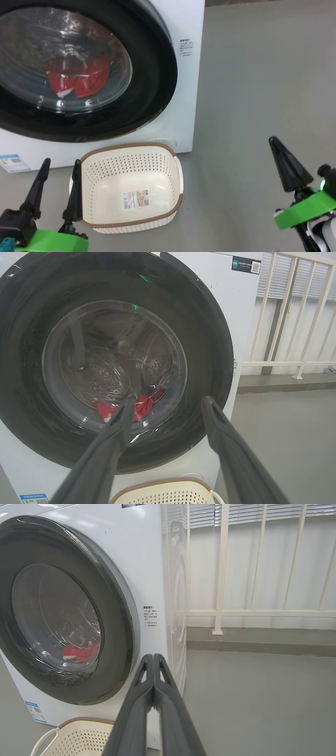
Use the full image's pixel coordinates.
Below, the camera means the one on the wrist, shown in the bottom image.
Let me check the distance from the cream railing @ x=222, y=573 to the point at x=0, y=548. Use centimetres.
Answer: approximately 99.0 cm
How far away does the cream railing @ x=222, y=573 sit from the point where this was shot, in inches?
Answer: approximately 41.0 in
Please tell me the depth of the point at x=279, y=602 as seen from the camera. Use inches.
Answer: approximately 44.6 in
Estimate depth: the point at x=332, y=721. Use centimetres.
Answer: approximately 63.6 cm
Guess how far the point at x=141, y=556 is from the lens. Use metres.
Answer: approximately 0.321 m
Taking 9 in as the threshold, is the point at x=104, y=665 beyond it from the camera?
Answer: yes
